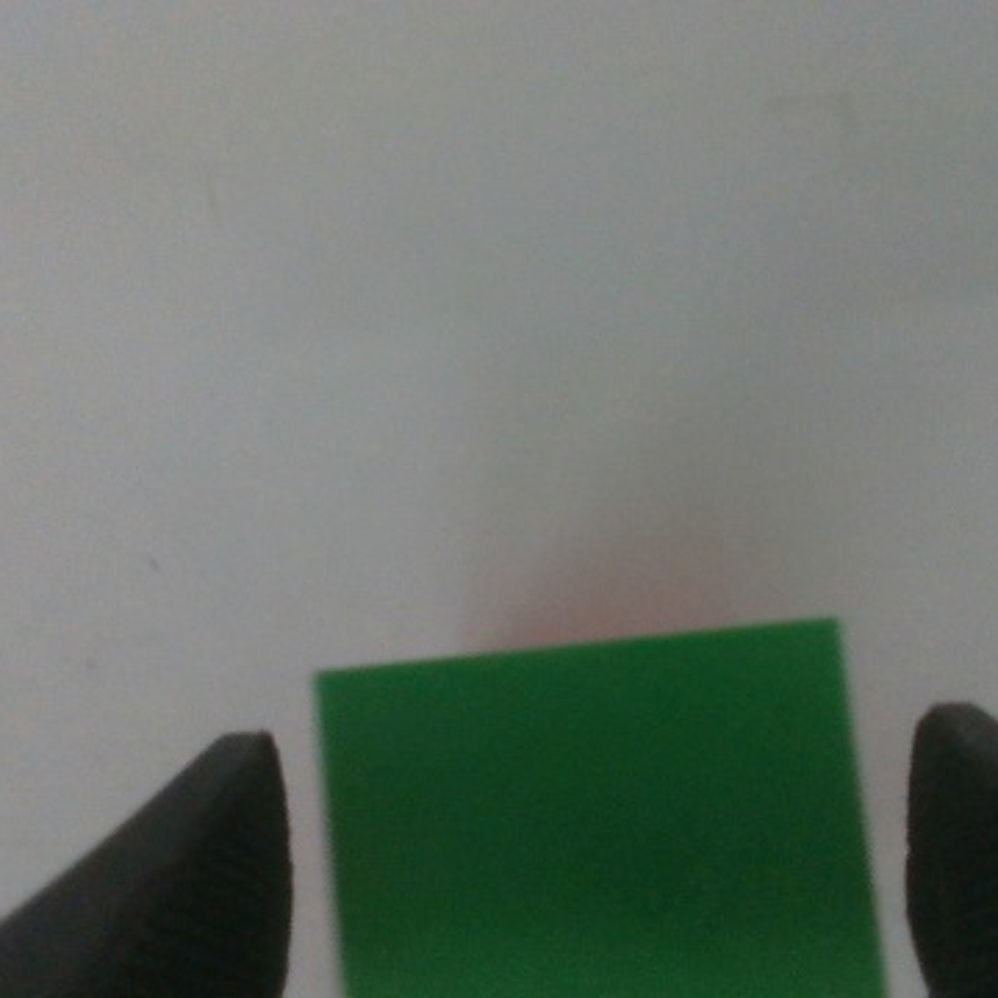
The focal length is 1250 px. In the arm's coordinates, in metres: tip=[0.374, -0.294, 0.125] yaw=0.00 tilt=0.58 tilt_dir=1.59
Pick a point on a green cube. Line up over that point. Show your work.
Green cube: at (597, 813)
Spot straight below the gripper: (620, 804)
Error right in the image ≈ -0.003 m
Error up in the image ≈ -0.001 m
Image right, in the arm's axes = (cos(yaw), sin(yaw)) = (cos(0.00), sin(0.00)) = (1.000, 0.000)
Image up, in the arm's axes = (-sin(yaw), cos(yaw)) = (0.000, 1.000)
Move = error right × image right + error up × image up = -0.003 × (1.000, 0.000) + (-0.001) × (0.000, 1.000) = (-0.003, -0.001) m
Goal = tip + move = (0.374, -0.294) + (-0.003, -0.001) = (0.371, -0.295) m
Distance to move = √((-0.003)² + (-0.001)²) = 0.003 m
Lined up already (within 0.02 m)? 0.003 < 0.02, so yes
